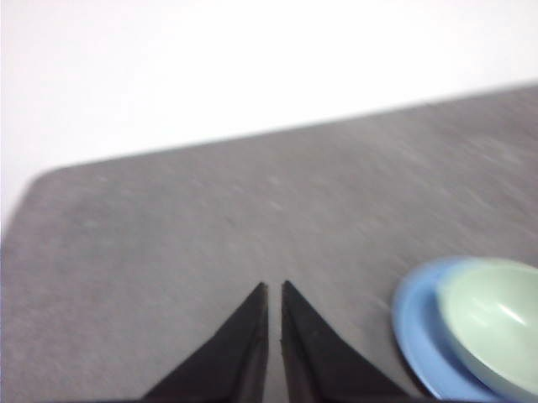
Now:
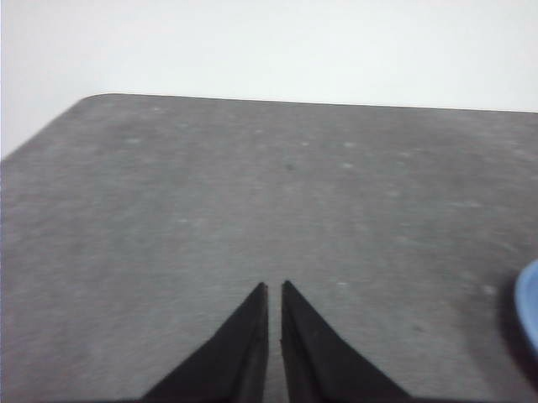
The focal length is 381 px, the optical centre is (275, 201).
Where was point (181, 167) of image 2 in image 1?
[139, 243]
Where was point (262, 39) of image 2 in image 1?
[181, 94]
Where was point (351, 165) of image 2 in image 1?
[279, 205]
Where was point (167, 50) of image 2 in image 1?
[97, 122]
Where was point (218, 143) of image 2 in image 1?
[164, 207]
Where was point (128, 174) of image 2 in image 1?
[95, 263]
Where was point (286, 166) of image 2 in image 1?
[226, 220]
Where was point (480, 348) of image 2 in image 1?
[377, 357]
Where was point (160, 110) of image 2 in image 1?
[104, 179]
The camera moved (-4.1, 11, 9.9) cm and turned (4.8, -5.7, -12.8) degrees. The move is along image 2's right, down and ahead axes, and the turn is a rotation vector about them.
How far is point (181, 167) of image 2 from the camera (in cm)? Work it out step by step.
Same point in image 1: (139, 243)
Lens distortion: small
With the camera's turn undone = (139, 243) rotated by (-4.8, 5.7, 12.8) degrees = (170, 247)
Shift in y = 247 − 167 = 80 px
Pixels from centre = 247 − 201 = 46 px
Depth = (focal length × move down − pixels from centre × move ahead) / shift = (381 × 11 − 46 × 9.9) / 80 = (4191 − 455.4) / 80 = 3735.6 / 80 = 46.7 cm
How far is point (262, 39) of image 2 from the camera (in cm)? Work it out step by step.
Same point in image 1: (181, 94)
Lens distortion: small
With the camera's turn undone = (181, 94) rotated by (-4.8, 5.7, 12.8) degrees = (243, 116)
Shift in y = 116 − 39 = 77 px
Pixels from centre = 116 − 201 = -85 px
Depth = (focal length × move down − pixels from centre × move ahead) / shift = (381 × 11 − (-85) × 9.9) / 77 = (4191 − (-841.5)) / 77 = 5032.5 / 77 = 65.4 cm
